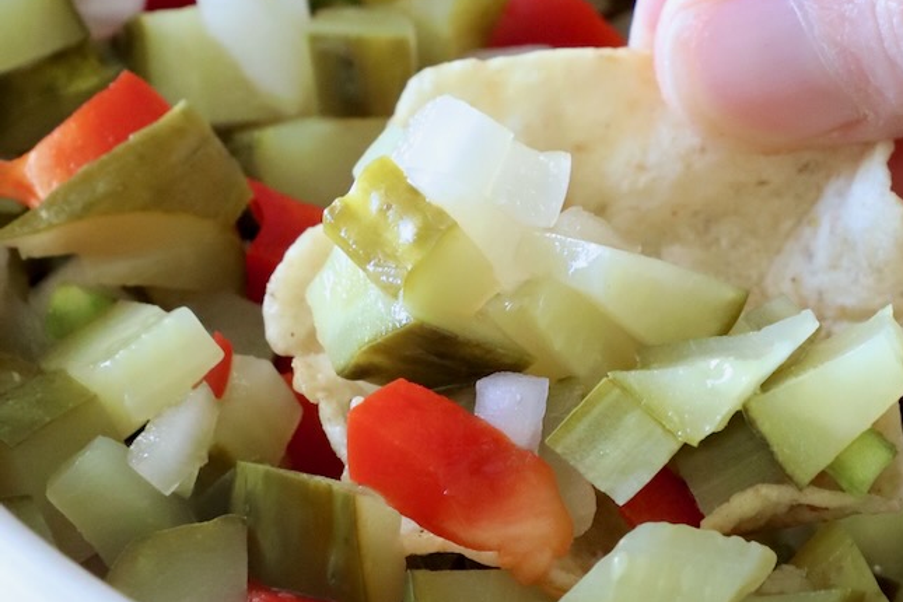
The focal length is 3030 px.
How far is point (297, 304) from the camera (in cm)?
23.4
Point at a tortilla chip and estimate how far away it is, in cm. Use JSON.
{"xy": [730, 196], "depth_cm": 25.3}
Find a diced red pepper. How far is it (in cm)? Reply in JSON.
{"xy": [459, 476], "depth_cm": 22.0}
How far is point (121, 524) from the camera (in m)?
0.224
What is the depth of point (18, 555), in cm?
20.0
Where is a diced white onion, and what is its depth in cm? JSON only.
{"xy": [251, 21], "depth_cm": 26.7}
